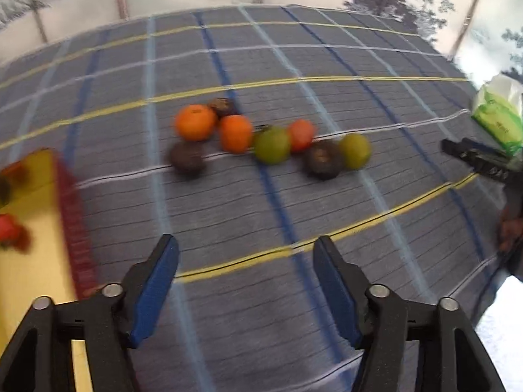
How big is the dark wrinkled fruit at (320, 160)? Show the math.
Real size ≈ 3.9 cm
Edges: (302, 164), (341, 156)
Size in the image = √((341 - 302)² + (164 - 156)²) = 40 px
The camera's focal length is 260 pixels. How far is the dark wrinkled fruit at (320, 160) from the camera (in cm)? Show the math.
Distance from the camera = focal length × real size / size in the image = 260 × 3.9 / 40 = 25.4 cm
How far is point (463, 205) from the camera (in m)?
0.24
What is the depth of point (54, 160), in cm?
19.1
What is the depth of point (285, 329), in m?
0.17
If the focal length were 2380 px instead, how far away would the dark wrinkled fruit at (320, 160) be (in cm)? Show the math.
Distance from the camera = focal length × real size / size in the image = 2380 × 3.9 / 40 = 232.1 cm
